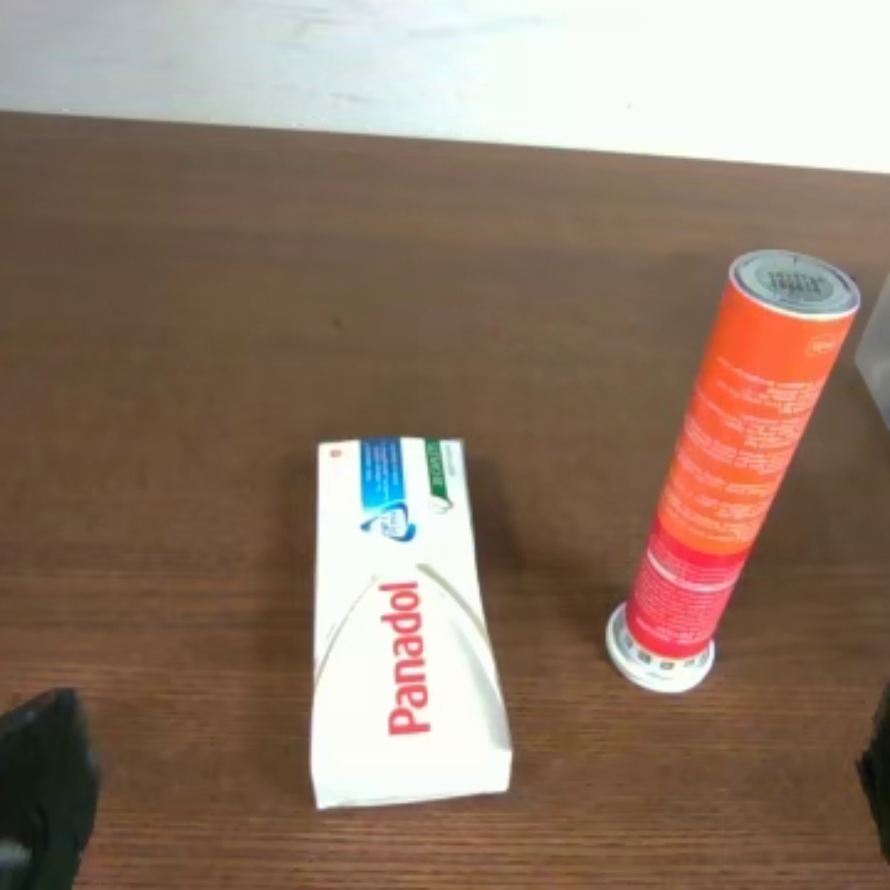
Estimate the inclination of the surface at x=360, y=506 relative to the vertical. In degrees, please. 84 degrees
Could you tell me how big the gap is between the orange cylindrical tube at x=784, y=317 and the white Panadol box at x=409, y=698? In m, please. 0.042 m
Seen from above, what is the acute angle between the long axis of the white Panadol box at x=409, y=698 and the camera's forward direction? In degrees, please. 8 degrees
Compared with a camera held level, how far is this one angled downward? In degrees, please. 42 degrees
